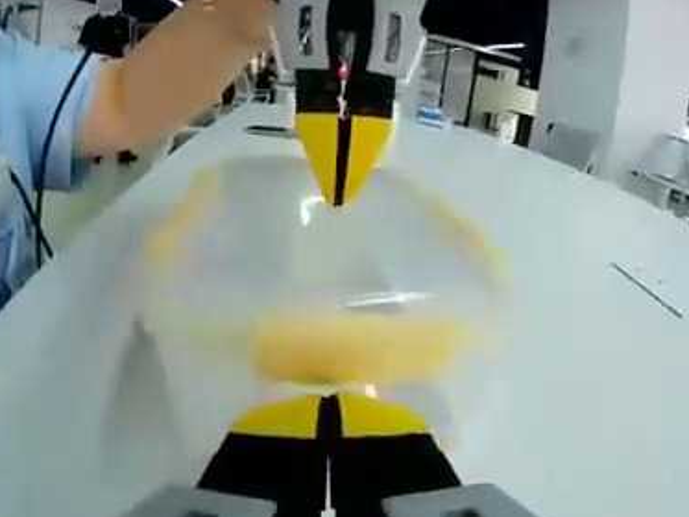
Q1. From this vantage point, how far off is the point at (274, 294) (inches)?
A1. Depth: 10.5 inches.

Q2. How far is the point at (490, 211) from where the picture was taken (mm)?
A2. I'd estimate 530 millimeters.

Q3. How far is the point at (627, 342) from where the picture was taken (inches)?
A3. It's 9.9 inches away.

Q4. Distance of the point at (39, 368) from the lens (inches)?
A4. 6.1 inches, roughly.

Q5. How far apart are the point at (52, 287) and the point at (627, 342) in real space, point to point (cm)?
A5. Estimated: 44.0 centimeters.

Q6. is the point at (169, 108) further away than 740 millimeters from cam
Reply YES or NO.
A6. NO

